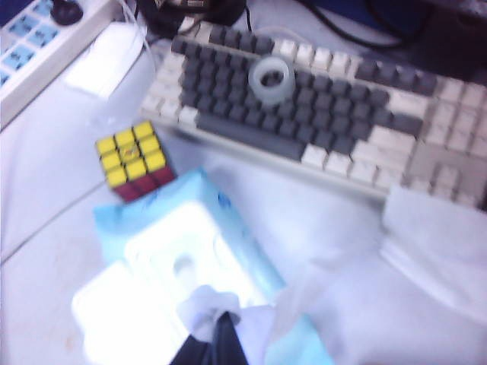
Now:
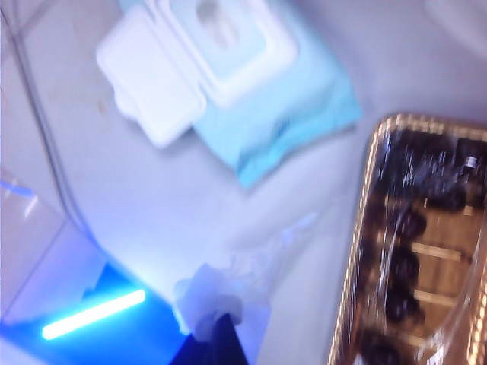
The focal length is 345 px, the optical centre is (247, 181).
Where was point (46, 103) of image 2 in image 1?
[12, 336]
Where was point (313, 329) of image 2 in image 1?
out of view
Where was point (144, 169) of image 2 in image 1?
out of view
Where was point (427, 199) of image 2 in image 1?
out of view
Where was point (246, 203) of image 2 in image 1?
out of view
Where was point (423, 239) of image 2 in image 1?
out of view
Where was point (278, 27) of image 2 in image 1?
[247, 281]
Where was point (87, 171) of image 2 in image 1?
out of view
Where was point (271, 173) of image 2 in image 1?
out of view
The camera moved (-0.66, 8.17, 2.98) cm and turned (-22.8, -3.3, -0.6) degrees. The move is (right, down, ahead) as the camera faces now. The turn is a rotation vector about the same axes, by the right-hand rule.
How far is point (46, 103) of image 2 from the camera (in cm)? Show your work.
In image 1: (12, 336)
Lens distortion: small
Corrected for the turn = (12, 336) rotated by (22.8, 3.3, 0.6) degrees = (57, 185)
Parallax in y = 185 - 103 = 82 px
Pixels from centre = 185 - 181 = 4 px
Depth = (focal length * move down - pixels from centre * move ahead) / parallax = (345 * 8.17 - 4 * 2.98) / 82 = (2818.65 - 11.92) / 82 = 2806.73 / 82 = 34.2 cm
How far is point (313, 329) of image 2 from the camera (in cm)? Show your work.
In image 1: out of view, so can't triangulate
Depth: about 29.9 cm
